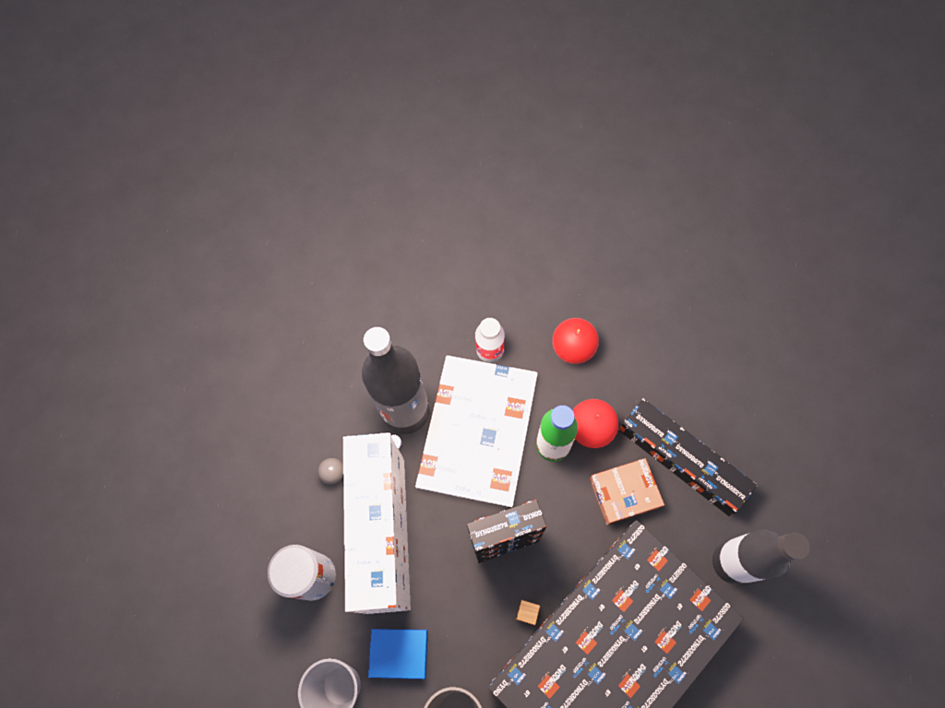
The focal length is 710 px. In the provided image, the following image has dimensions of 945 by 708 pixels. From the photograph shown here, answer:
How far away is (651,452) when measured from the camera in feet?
3.52

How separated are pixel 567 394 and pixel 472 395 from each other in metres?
0.15

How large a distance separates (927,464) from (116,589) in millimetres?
1220

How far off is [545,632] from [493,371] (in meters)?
0.40

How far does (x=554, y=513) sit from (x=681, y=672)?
268mm

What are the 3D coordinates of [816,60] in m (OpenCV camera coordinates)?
(0.654, -0.559, 1.353)

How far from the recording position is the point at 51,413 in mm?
1142

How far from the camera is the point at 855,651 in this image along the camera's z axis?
0.98 m

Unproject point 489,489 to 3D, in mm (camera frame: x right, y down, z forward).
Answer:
(26, 204, 1066)

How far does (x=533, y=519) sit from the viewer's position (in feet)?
2.91

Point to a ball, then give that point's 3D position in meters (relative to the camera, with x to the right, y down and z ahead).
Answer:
(330, 471), at (-0.210, 0.175, 1.056)

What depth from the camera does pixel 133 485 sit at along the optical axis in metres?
1.10

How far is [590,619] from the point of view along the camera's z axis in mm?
954

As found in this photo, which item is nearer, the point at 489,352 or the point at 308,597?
the point at 308,597

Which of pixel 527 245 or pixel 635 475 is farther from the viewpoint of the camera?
pixel 527 245

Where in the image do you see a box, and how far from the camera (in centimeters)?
[621,634], 94.6 centimeters

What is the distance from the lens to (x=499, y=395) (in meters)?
1.12

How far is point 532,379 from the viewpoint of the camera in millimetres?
1126
